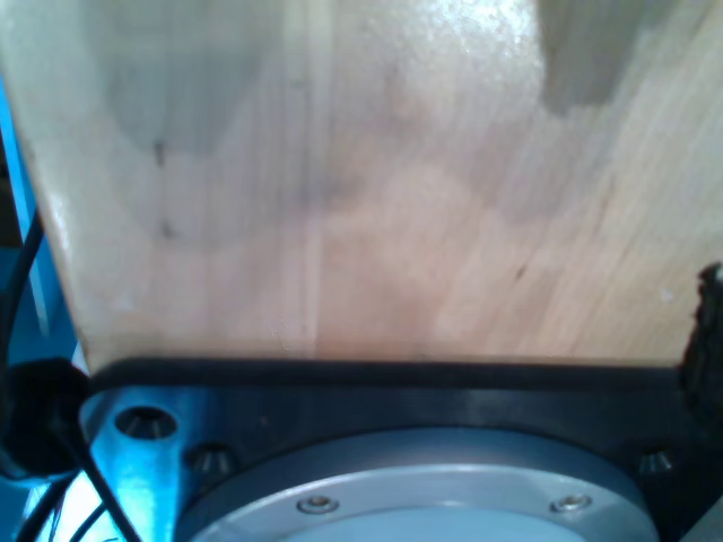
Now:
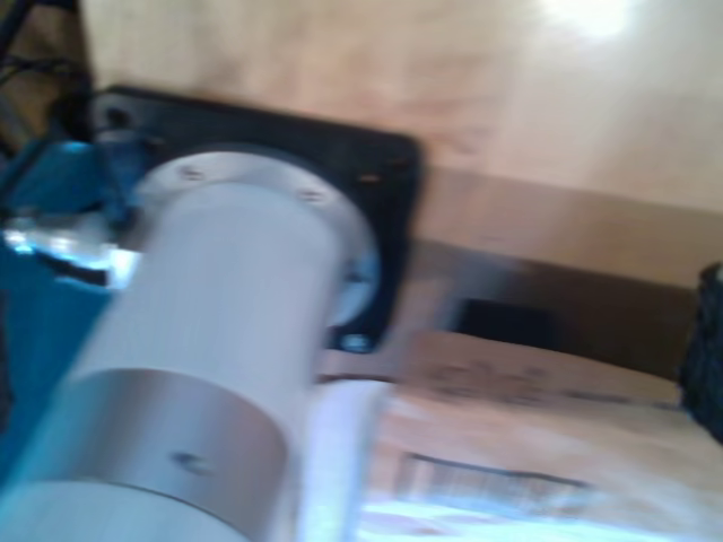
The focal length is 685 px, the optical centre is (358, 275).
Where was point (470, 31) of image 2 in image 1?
out of view
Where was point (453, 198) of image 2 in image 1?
out of view
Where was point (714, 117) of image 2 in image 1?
out of view
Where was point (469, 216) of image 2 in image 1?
out of view
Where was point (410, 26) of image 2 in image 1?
out of view
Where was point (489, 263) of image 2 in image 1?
out of view
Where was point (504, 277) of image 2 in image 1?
out of view
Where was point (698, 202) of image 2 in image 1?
out of view
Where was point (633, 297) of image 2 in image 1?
out of view
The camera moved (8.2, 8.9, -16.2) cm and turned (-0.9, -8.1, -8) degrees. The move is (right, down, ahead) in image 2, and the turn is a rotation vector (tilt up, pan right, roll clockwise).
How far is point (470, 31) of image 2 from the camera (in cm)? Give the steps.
Same point in image 1: out of view, so can't triangulate
Depth by eye ≈ 25.6 cm
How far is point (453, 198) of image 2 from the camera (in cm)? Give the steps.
Same point in image 1: out of view, so can't triangulate
Depth by eye ≈ 31.2 cm
